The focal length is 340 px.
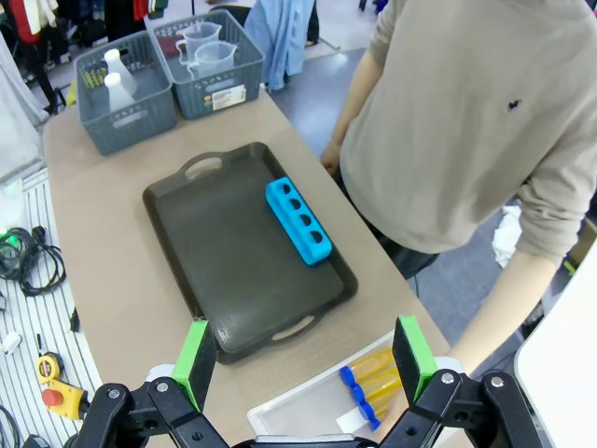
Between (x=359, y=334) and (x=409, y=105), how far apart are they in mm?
400

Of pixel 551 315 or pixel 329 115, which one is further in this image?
pixel 329 115

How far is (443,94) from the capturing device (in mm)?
426

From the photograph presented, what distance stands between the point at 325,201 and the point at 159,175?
1.198 feet

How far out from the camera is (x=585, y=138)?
30.1 cm

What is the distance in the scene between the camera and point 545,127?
0.33 metres

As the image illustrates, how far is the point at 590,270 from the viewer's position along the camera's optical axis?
71.1cm

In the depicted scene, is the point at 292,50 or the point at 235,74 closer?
the point at 235,74

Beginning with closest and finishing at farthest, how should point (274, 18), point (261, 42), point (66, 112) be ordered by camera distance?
point (66, 112), point (274, 18), point (261, 42)

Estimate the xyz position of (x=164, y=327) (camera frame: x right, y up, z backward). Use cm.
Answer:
(-23.9, -17.2, -55.5)

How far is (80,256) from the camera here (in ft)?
1.94

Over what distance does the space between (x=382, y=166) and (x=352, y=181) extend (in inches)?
4.99

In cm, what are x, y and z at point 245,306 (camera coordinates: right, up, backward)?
(-9.4, -13.4, -58.5)

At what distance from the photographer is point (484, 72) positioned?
35.7cm

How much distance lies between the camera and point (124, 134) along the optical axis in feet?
2.23

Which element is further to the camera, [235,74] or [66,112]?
[66,112]

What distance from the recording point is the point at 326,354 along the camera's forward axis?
0.56 meters

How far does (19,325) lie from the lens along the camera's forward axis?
622mm

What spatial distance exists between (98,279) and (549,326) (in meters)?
1.00

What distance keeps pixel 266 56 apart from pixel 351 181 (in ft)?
4.58

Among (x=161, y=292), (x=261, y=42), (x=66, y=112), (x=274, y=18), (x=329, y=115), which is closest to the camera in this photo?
(x=161, y=292)

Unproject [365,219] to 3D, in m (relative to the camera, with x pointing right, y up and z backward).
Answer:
(0.151, 0.025, -0.766)

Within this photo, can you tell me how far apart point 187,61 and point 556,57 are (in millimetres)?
907
